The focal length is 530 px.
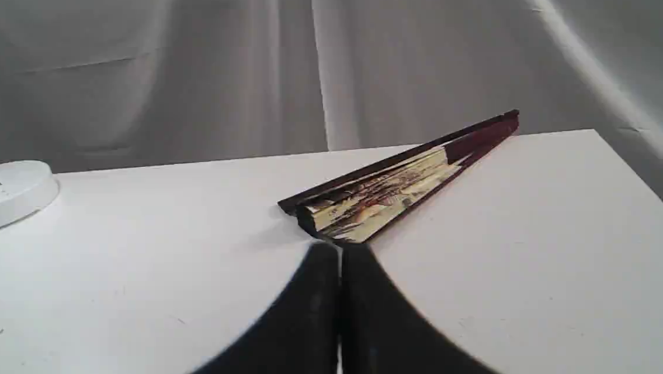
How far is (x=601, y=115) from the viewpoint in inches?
50.80

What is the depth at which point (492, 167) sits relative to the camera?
60.6 centimetres

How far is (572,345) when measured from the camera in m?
0.365

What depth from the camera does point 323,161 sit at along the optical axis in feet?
2.238

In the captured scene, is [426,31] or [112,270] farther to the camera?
[426,31]

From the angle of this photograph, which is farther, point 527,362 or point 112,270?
point 112,270

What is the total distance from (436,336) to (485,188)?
510mm

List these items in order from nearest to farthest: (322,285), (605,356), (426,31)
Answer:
(322,285), (605,356), (426,31)

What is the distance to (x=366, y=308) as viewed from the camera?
3.37 inches

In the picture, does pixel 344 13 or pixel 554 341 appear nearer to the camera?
pixel 554 341

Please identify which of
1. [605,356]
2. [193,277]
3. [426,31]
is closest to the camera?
[605,356]

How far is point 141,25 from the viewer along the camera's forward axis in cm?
131.4

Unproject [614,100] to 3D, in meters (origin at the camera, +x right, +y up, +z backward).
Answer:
(0.687, 0.209, -1.270)

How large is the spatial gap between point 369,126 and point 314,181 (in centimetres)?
75.0

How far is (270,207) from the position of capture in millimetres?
590

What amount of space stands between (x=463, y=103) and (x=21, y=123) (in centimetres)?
118.0

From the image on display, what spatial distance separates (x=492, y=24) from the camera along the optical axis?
47.58 inches

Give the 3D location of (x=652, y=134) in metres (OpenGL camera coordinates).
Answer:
(0.796, 0.131, -1.299)

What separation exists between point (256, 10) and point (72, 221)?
79.8cm

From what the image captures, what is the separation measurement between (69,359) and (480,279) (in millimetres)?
328

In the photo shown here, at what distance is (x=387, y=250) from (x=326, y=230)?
2.81 inches

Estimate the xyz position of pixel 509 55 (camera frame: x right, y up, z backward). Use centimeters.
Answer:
(42.6, 31.3, -123.9)

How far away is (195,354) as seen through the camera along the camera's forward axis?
39.8 centimetres
